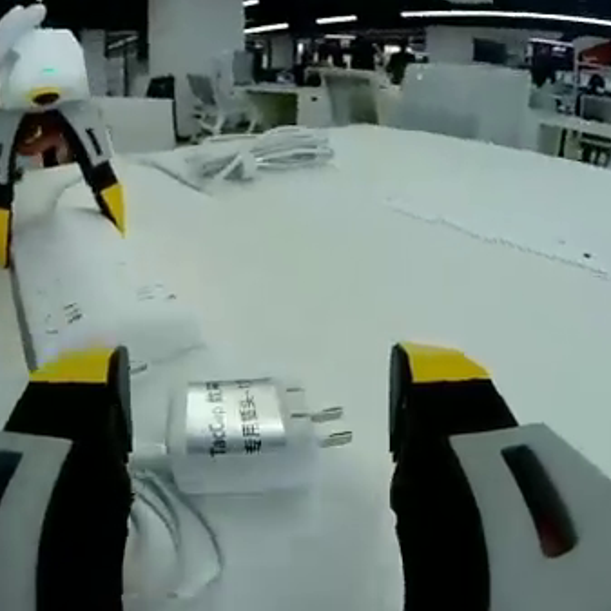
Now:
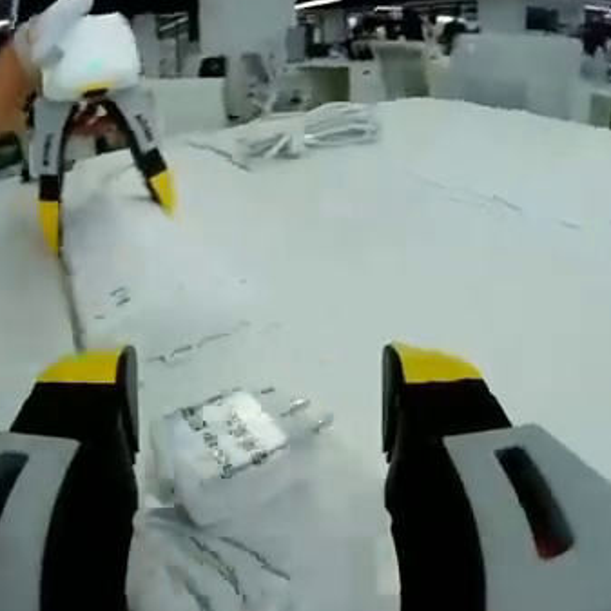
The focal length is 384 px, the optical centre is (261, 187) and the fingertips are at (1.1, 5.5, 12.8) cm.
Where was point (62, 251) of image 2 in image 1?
[12, 262]
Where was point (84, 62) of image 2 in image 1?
[37, 66]
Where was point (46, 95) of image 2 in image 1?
out of view
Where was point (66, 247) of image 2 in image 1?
[15, 258]
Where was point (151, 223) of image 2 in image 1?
[103, 238]
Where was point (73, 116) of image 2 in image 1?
[23, 130]
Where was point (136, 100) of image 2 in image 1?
[86, 115]
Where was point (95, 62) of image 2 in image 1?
[47, 67]
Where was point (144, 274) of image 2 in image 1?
[97, 289]
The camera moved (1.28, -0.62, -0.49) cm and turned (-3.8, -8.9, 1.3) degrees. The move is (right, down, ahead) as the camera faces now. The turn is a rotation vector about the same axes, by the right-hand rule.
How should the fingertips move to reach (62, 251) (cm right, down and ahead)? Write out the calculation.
In image 1: (12, 262)
Lens distortion: too large to triangulate
Estimated depth: about 28.6 cm
Right of the camera: about -16.5 cm
Down from the camera: about 5.3 cm
From the fingertips = (right, down, depth) - fingertips = (-16.5, 5.3, 28.6) - (1.1, 5.5, 12.8) = (-17.6, -0.2, 15.8) cm
Between the fingers? no
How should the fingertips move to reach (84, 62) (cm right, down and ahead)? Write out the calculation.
In image 1: (37, 66)
Lens distortion: too large to triangulate
Estimated depth: about 24.0 cm
Right of the camera: about -12.5 cm
Down from the camera: about -8.8 cm
From the fingertips = (right, down, depth) - fingertips = (-12.5, -8.8, 24.0) - (1.1, 5.5, 12.8) = (-13.6, -14.3, 11.2) cm
Between the fingers? no
